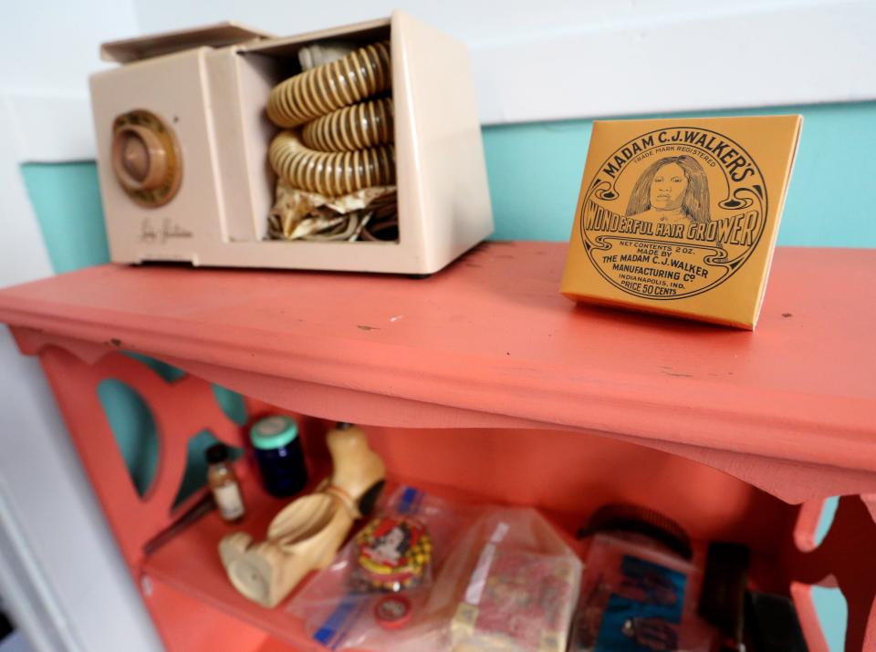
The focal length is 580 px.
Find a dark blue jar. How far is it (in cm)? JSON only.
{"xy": [279, 455], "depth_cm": 50.1}
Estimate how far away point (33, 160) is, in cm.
44.6
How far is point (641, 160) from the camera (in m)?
0.248
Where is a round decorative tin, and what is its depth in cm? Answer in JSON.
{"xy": [392, 553], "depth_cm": 41.8}
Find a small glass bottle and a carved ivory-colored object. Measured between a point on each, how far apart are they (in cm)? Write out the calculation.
Small glass bottle: at (224, 484), depth ≈ 47.9 cm
Carved ivory-colored object: at (307, 524), depth ≈ 45.5 cm
Offset in the image plane ≈ 7.7 cm
Depth offset = 47.9 - 45.5 = 2.4 cm
Distance = sqrt(offset in the image plane^2 + depth offset^2) = sqrt(7.7^2 + 2.4^2) = 8.1 cm
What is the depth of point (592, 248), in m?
0.258
